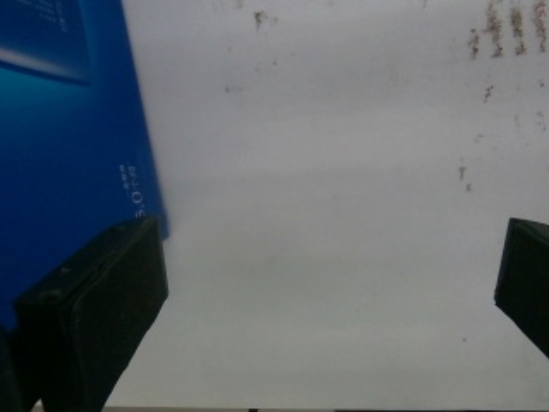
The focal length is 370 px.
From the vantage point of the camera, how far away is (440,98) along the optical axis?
202 millimetres

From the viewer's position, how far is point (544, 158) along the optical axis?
200 mm

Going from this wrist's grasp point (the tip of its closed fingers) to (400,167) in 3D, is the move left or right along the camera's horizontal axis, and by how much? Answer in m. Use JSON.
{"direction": "right", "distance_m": 0.059}

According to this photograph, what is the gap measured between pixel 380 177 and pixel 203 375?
18.8cm

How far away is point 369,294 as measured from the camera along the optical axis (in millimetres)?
236

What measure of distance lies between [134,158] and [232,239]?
7.6 centimetres

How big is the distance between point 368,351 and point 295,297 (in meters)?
0.061

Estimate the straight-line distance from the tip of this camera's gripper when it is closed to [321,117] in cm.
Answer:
11.9

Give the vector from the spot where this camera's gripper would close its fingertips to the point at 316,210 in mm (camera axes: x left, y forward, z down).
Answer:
(-11, 116, -5)

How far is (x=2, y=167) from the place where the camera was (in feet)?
0.443

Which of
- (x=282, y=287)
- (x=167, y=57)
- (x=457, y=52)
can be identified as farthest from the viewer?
(x=282, y=287)

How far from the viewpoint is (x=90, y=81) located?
184 mm

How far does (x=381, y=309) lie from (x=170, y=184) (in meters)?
0.158

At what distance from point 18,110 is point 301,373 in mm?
223

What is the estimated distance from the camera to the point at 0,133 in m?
0.135

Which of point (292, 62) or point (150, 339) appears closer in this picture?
point (292, 62)

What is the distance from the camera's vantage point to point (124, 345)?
0.247ft

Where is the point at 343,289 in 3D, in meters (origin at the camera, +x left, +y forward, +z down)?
(-0.045, 0.238, 0.054)

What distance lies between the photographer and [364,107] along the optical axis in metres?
0.210

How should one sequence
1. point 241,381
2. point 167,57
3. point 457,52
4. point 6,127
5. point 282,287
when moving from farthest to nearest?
point 241,381 → point 282,287 → point 167,57 → point 457,52 → point 6,127

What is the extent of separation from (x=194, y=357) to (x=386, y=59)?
9.22 inches

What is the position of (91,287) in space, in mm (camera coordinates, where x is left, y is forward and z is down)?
(31, 65, 14)

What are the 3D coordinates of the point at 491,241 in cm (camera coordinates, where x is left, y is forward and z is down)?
(-13.0, 21.5, 2.1)

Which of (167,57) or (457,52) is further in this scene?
(167,57)

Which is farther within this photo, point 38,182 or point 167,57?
point 167,57

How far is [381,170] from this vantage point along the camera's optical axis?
216 millimetres

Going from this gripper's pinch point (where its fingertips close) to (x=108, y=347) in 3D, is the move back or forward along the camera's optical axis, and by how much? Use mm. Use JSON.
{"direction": "back", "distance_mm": 43}
